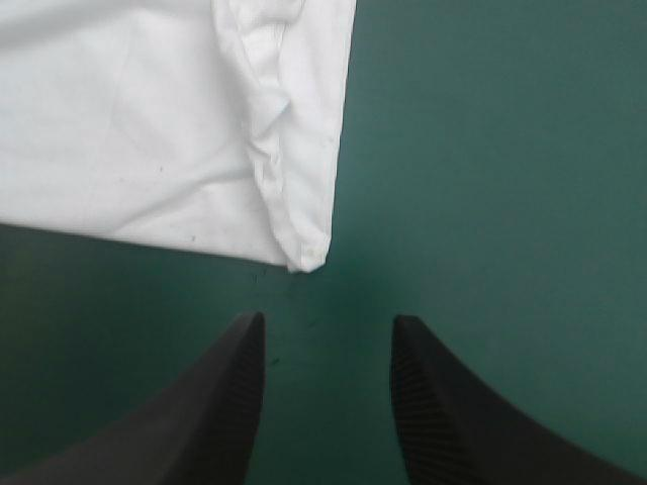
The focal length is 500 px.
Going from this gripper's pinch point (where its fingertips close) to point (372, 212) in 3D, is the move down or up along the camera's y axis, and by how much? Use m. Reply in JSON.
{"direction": "up", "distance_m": 0.036}

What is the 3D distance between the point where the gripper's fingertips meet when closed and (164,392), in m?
0.048

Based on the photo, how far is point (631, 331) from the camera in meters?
0.298

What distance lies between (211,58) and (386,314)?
195mm

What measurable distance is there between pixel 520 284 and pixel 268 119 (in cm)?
17.9

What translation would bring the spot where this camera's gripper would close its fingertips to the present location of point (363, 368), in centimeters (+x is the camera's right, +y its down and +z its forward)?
(2.4, 5.9, 18.2)

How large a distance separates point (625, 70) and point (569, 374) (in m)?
0.186

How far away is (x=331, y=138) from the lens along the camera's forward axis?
1.024 feet

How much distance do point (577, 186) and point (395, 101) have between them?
0.121 meters

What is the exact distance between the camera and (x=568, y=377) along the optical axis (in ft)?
0.980

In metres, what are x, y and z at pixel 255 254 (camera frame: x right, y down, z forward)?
(-0.042, 0.022, 0.310)

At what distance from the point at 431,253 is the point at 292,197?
9.2 cm

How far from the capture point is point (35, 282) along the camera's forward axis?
0.316 m

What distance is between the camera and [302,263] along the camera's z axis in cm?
30.2

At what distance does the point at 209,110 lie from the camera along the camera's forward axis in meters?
0.316

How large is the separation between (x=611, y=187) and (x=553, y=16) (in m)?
0.110

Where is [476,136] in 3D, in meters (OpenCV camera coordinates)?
(0.095, -0.051, 0.308)

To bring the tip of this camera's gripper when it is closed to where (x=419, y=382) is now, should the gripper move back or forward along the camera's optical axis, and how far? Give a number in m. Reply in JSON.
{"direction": "back", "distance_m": 0.028}

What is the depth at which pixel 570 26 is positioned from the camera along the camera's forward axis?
1.010 ft

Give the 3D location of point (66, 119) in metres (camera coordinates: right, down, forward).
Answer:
(-0.162, -0.063, 0.319)

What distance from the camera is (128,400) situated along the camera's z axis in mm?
309

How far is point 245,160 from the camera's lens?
313mm
